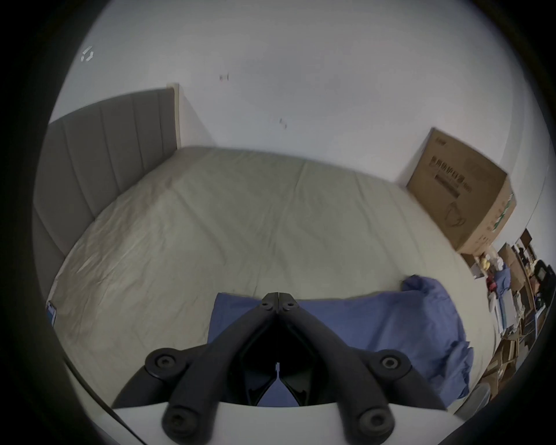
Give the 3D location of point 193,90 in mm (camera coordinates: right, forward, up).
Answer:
(-433, 582, 673)

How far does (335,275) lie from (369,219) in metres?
0.280

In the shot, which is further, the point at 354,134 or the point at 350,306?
the point at 354,134

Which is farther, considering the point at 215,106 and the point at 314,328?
the point at 215,106

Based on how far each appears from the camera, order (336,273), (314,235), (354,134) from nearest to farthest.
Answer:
(336,273), (314,235), (354,134)

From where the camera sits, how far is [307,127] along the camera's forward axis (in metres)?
0.732

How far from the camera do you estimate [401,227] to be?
1.618 ft

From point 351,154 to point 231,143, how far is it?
2.179ft

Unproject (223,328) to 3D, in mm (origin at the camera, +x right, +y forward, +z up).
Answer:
(-82, 208, -159)

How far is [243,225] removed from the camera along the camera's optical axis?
0.378 meters

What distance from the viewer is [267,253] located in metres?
0.330

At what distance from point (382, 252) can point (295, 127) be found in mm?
690

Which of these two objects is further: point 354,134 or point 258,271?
point 354,134

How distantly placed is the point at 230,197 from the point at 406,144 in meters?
1.029

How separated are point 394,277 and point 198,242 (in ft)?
1.514

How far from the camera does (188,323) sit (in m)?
0.201

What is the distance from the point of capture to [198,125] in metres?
0.716

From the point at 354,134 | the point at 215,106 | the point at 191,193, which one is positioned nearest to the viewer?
the point at 191,193

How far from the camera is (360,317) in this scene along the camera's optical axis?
0.808 ft

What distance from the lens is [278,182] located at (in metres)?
0.563

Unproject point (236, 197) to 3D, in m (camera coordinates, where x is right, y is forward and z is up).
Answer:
(-0.120, 0.456, 0.072)

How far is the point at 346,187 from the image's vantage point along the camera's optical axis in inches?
24.87

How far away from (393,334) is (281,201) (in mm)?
437
